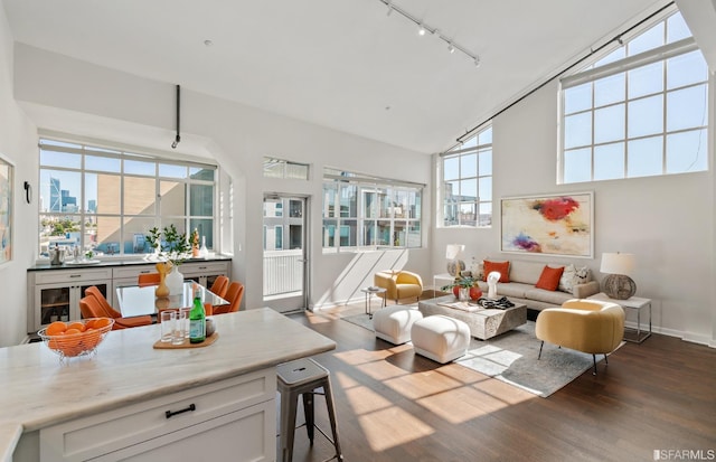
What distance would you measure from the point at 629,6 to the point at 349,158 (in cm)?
454

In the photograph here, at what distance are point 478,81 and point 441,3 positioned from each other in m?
1.93

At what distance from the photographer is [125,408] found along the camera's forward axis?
1252mm

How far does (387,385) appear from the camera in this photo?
10.5ft

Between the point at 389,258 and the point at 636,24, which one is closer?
the point at 636,24

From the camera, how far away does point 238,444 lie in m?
1.55

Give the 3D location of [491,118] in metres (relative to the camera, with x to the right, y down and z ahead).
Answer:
(2.68, -2.26, 6.85)

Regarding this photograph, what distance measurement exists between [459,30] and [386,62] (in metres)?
0.99

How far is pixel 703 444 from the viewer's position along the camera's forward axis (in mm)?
2342

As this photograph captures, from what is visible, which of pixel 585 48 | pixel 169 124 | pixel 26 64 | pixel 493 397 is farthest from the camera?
pixel 585 48

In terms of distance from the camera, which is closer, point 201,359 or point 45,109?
point 201,359

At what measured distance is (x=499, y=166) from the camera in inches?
264

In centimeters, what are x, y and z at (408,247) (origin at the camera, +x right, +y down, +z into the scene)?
(116, 38, 776)

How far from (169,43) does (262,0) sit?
1.18 m

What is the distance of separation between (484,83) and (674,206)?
3.23 metres

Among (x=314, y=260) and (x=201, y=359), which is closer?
(x=201, y=359)

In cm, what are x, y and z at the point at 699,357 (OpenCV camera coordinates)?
(393, 145, 393)

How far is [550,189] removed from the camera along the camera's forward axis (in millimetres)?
5988

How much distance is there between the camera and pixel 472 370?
139 inches

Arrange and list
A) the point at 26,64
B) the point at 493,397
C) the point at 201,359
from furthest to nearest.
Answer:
1. the point at 26,64
2. the point at 493,397
3. the point at 201,359

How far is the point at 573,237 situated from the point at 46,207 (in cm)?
804

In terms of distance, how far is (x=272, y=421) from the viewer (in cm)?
166

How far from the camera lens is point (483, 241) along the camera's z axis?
6.99 m
